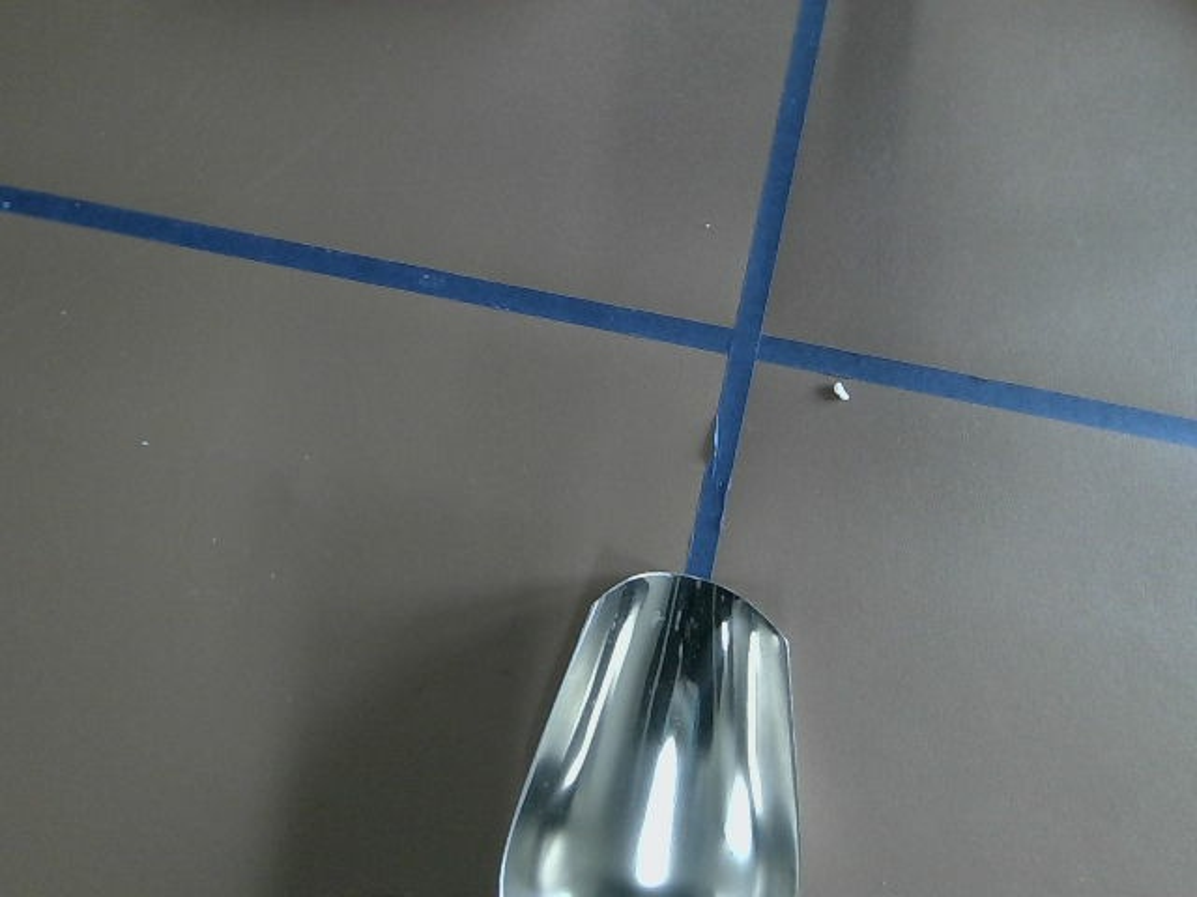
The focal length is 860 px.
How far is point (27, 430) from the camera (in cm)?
32.7
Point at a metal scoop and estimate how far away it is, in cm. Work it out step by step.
Pixel: (659, 789)
Edge pixels: (543, 735), (792, 735)
Size in the image = 792 - 543 = 249 px
Real size ≈ 8.8 cm
Distance = focal length * real size / size in the image = 860 * 8.8 / 249 = 30.4 cm
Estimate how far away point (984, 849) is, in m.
0.316
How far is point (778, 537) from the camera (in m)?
0.321
